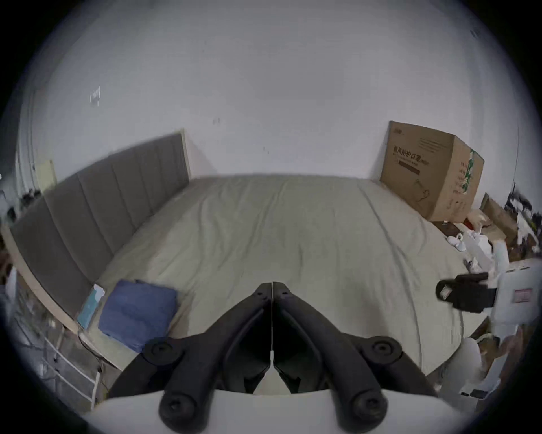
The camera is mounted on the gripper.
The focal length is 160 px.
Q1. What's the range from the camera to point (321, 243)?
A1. Maybe 497 mm.

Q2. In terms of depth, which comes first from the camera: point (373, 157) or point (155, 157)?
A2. point (155, 157)

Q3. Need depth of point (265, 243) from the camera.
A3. I'd say 502 mm.

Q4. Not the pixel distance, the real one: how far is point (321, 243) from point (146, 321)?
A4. 548 mm

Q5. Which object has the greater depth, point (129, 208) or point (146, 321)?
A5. My answer is point (129, 208).

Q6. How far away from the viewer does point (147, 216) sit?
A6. 641 mm, roughly.

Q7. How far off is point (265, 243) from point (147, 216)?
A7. About 612 mm, straight-line.

